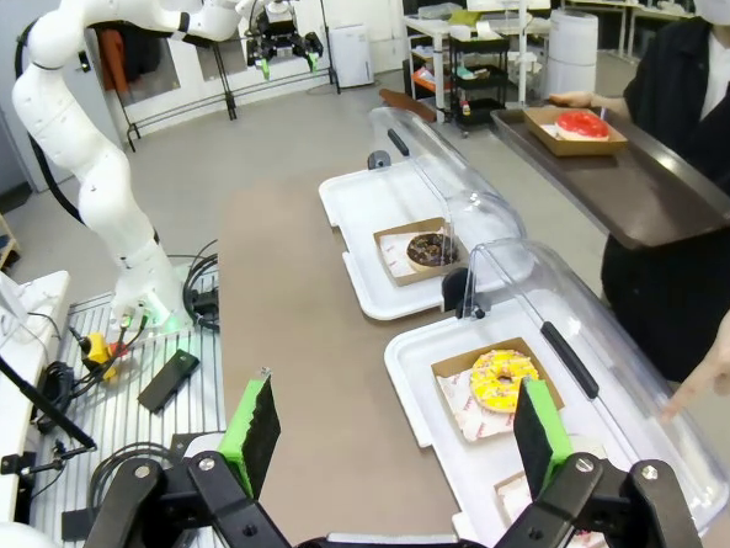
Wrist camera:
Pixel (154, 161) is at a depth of 135.5 inches.
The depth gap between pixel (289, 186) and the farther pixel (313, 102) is 110.1 inches.
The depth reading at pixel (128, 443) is 29.4 inches.
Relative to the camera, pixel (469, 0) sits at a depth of 105.3 inches.
